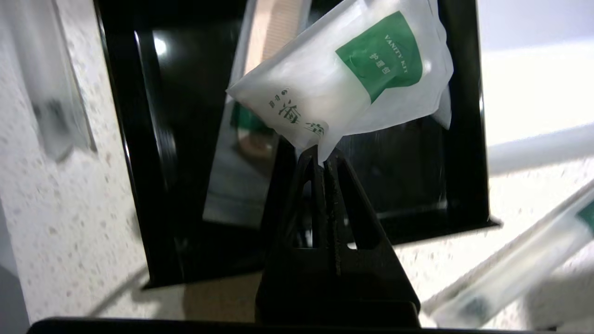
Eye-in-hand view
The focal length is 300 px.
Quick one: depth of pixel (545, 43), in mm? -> The depth is 222 millimetres.
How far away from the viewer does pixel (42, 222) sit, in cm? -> I'd say 20.1 centimetres.
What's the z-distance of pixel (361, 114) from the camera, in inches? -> Close to 4.4 inches.
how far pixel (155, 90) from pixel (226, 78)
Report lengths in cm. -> I get 4.6 centimetres.
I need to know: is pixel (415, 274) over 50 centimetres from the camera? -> No.
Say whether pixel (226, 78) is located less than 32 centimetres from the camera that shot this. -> Yes.
